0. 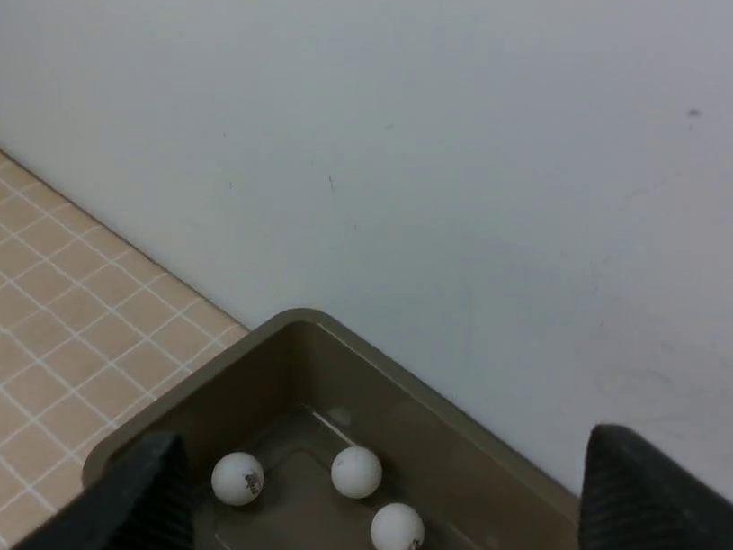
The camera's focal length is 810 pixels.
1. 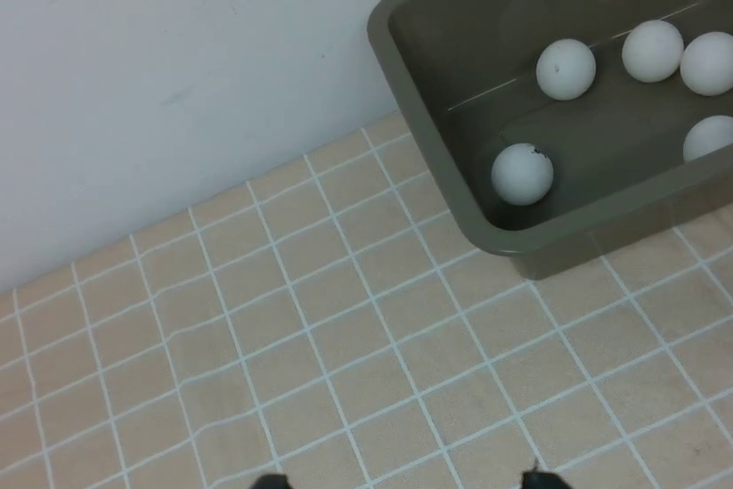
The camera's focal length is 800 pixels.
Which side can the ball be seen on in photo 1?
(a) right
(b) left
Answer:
a
